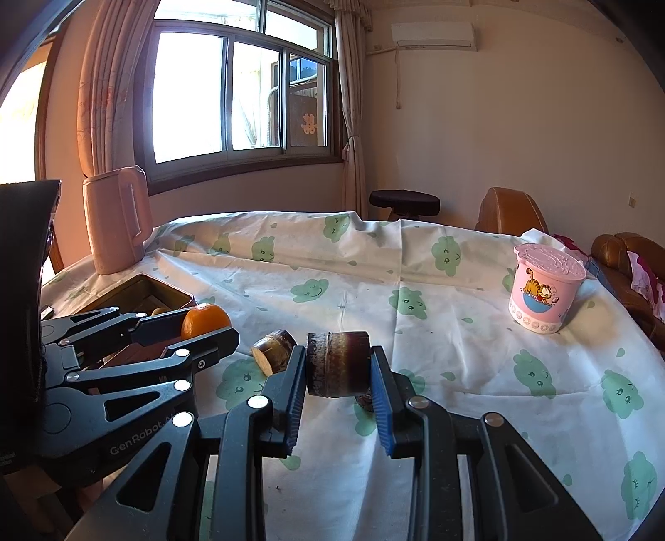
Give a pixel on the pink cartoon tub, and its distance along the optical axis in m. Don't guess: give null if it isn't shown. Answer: <547, 287>, 0.21 metres
